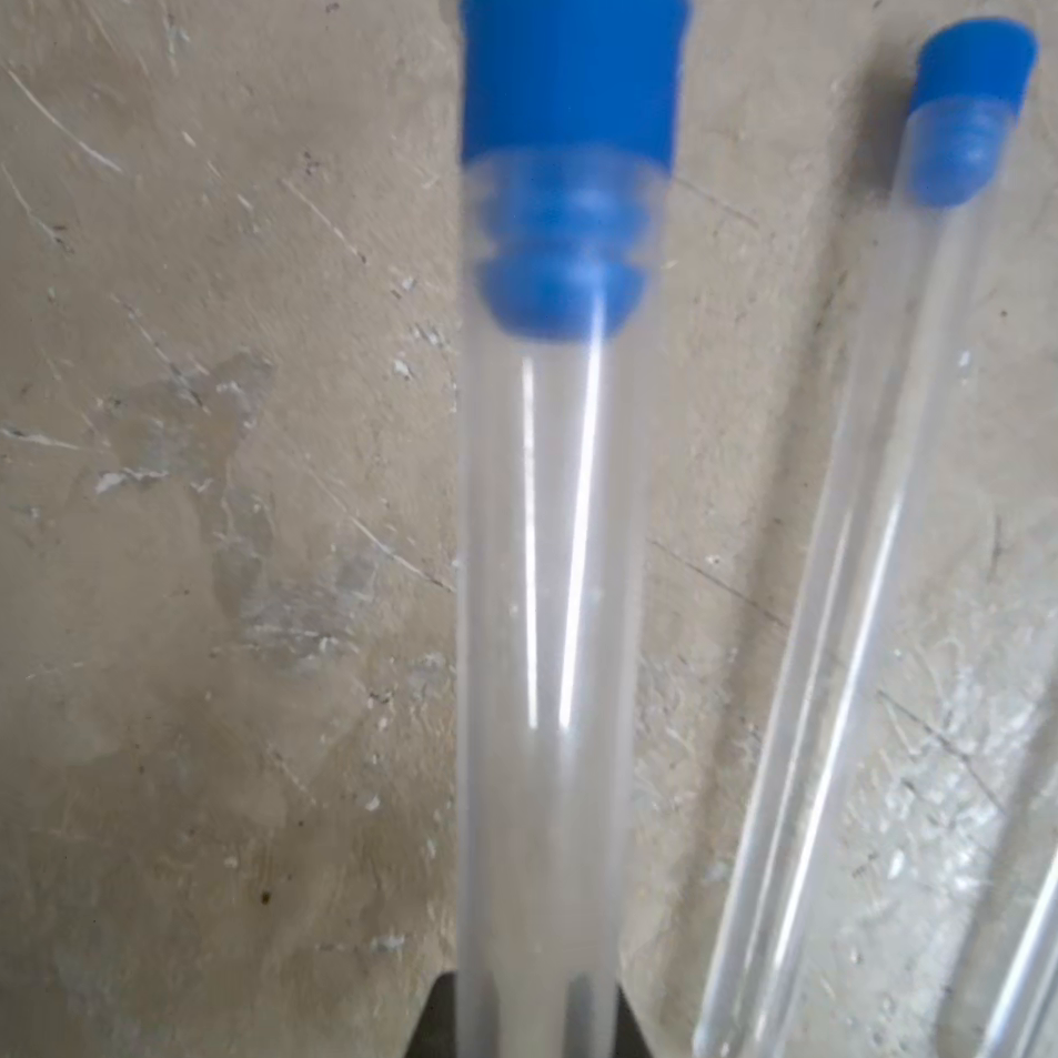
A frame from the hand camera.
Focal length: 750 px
Operator: What's the blue stopper @ (x=983, y=53)'s width in cm?
Robot: 1.5 cm.
Operator: Give the depth of the blue stopper @ (x=983, y=53) relative to the camera.
A) 11.0 cm
B) 5.2 cm
C) 23.2 cm
Robot: A
